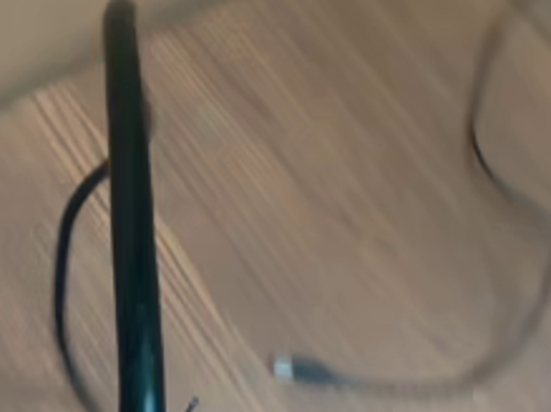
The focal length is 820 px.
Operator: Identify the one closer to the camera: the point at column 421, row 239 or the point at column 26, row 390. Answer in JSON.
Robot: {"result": "point at column 26, row 390"}
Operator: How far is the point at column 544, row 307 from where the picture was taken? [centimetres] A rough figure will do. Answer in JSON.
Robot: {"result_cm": 63}
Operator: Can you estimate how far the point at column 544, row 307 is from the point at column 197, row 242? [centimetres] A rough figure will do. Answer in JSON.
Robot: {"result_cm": 26}
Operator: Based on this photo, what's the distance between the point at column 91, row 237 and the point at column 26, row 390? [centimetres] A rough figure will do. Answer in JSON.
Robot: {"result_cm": 11}
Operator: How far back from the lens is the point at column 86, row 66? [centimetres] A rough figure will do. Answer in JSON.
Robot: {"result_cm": 61}
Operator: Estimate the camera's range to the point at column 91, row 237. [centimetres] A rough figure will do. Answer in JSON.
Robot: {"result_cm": 56}
